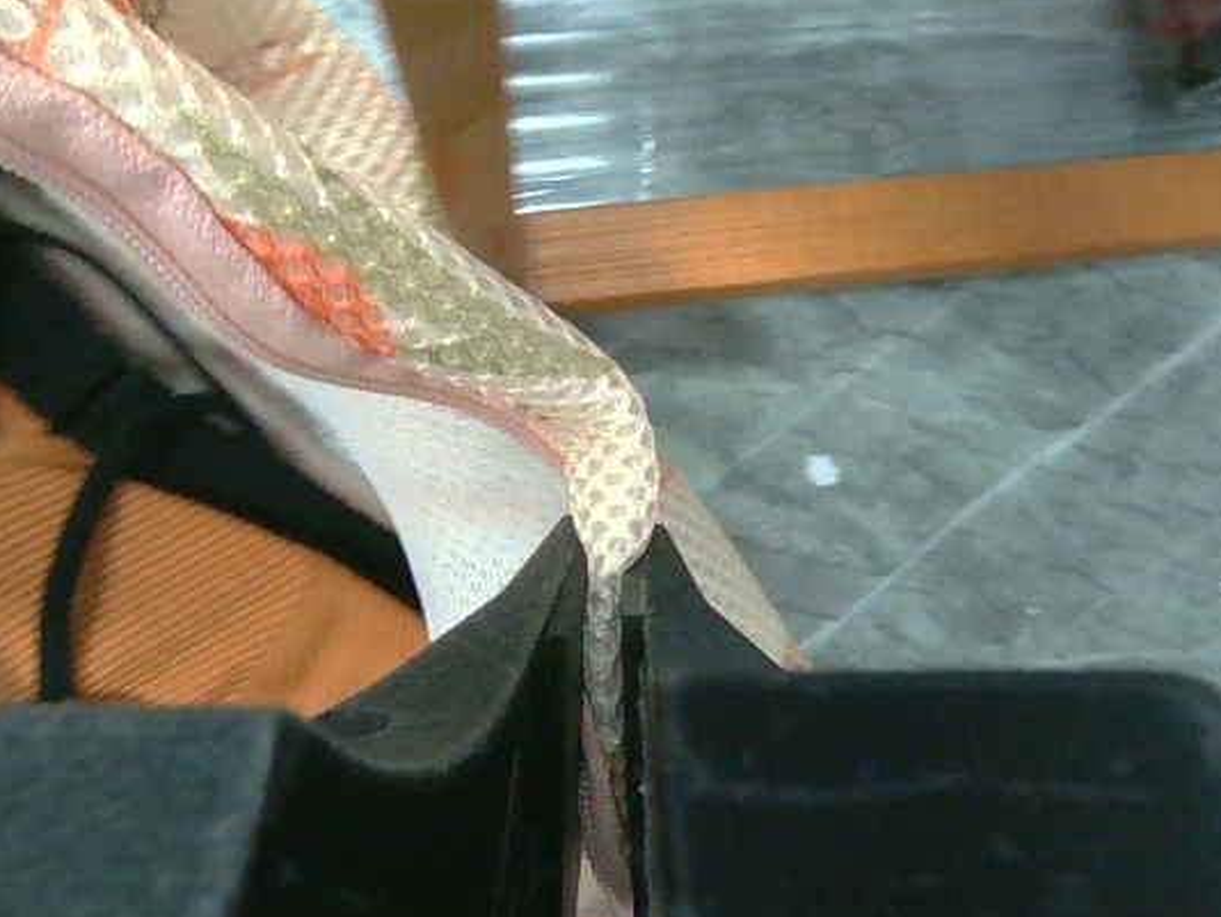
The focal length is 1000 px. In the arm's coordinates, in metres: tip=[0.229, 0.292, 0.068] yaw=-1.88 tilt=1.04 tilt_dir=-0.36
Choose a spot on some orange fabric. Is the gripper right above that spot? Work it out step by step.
Orange fabric: at (225, 618)
Going straight down, the gripper lands at: (599, 562)
Offset right in the image ~ -0.065 m
Offset up in the image ~ -0.011 m
Image right, in the arm's axes = (cos(yaw), sin(yaw)) = (cos(-1.88), sin(-1.88)) = (-0.304, -0.953)
Image up, in the arm's axes = (-sin(yaw), cos(yaw)) = (0.953, -0.304)
Move = offset right * image right + offset up * image up = -0.065 * (-0.304, -0.953) + (-0.011) * (0.953, -0.304) = (0.009, 0.065) m
Goal = tip + move = (0.229, 0.292) + (0.009, 0.065) = (0.238, 0.357) m
Length of the move = sqrt(0.009**2 + 0.065**2) = 0.066 m
Lined up (within 0.02 m)? 0.066 >= 0.02, so no
